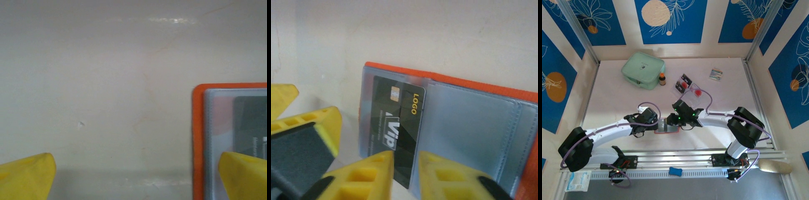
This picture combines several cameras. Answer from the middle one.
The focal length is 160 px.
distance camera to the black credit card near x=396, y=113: 5.6in
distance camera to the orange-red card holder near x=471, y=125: 4.1in
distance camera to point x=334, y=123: 5.2in
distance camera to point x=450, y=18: 4.3in
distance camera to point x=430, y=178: 2.5in
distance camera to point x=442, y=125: 4.6in
